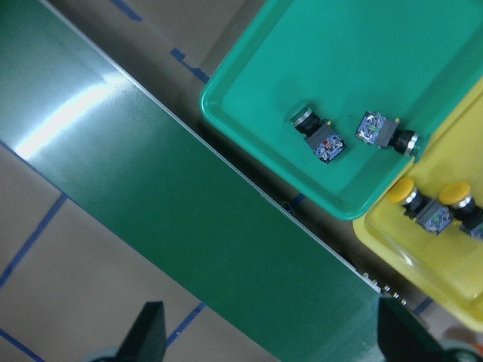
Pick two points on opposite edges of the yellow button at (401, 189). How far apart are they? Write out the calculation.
Actual size ≈ 3.8 cm
Edge pixels: (390, 201), (412, 179)
Apparent size = √((412 − 390)² + (201 − 179)²) = 31 px
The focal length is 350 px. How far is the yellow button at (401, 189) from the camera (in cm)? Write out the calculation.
Depth = focal length × actual size / apparent size = 350 × 3.8 / 31 = 42.9 cm
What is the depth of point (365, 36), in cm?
42.5
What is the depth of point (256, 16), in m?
0.408
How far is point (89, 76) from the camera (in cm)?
38.1
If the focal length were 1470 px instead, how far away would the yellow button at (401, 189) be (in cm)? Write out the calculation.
Depth = focal length × actual size / apparent size = 1470 × 3.8 / 31 = 180.2 cm
